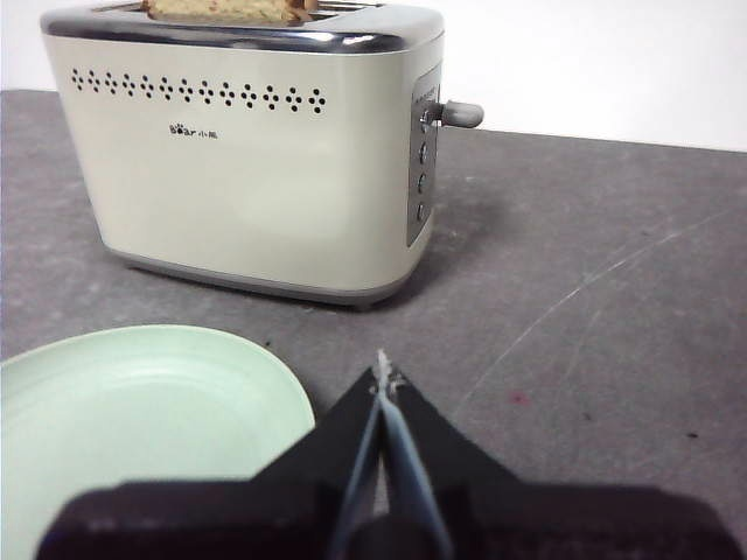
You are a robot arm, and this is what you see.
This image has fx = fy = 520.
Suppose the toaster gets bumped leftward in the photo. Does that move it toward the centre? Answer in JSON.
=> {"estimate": "no"}
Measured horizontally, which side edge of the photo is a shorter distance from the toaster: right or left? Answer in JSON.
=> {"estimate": "left"}
